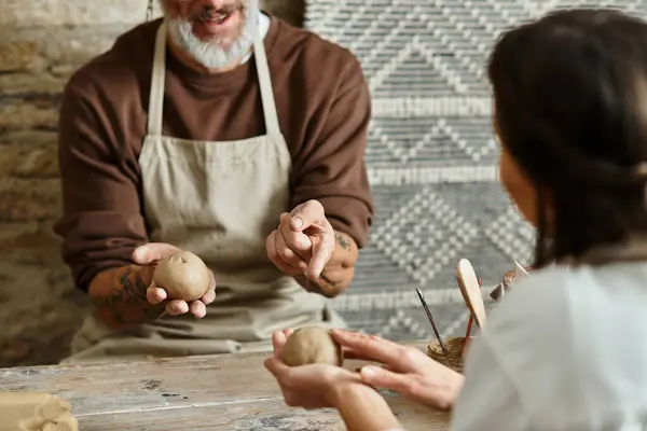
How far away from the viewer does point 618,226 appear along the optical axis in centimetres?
76

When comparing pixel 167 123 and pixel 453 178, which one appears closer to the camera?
pixel 167 123

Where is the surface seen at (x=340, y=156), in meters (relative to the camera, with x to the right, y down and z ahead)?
(0.04, -0.13, 1.86)

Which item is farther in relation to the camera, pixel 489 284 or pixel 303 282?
pixel 489 284

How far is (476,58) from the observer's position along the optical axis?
2258 millimetres

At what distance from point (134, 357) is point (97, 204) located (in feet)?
1.07

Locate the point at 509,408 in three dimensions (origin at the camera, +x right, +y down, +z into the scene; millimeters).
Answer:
(165, 171, 761)

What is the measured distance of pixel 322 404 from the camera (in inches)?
39.4

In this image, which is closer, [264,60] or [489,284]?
[264,60]

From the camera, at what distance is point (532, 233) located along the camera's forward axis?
7.87 feet

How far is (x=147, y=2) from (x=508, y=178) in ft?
4.84

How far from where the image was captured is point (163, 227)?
5.97 ft

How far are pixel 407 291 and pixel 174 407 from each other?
1.20 metres

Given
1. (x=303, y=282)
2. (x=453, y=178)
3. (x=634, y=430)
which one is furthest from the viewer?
(x=453, y=178)

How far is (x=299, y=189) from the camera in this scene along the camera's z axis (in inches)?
71.8

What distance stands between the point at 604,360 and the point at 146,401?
2.32 ft

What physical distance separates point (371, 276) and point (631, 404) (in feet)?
5.05

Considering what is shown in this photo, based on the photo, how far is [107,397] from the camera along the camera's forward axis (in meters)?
1.23

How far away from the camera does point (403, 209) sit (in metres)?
2.26

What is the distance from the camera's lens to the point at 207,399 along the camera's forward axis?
1.23 m

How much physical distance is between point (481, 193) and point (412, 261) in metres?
0.27

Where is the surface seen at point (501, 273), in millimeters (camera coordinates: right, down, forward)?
(499, 161, 2404)

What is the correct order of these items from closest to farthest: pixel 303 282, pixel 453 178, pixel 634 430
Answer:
pixel 634 430 < pixel 303 282 < pixel 453 178
